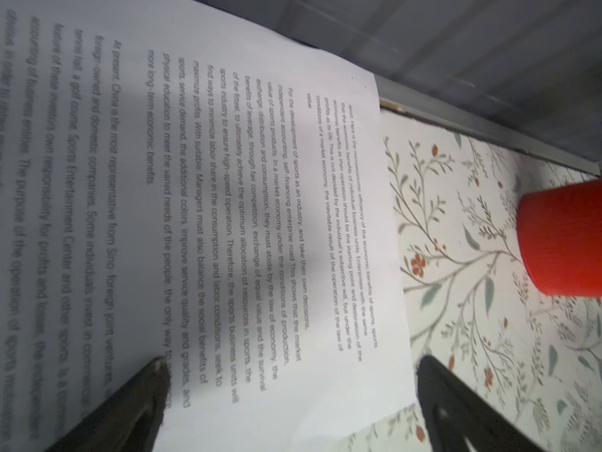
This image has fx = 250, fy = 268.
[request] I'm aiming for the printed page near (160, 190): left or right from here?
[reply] Left, I think.
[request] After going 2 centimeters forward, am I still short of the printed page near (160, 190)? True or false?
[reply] True.
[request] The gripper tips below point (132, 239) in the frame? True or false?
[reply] True.
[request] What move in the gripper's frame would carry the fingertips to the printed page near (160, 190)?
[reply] Go 5.4 centimeters left, 5.2 centimeters up and 4.1 centimeters forward.
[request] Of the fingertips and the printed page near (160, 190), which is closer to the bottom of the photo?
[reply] The fingertips are closer to the bottom edge than the printed page near (160, 190).
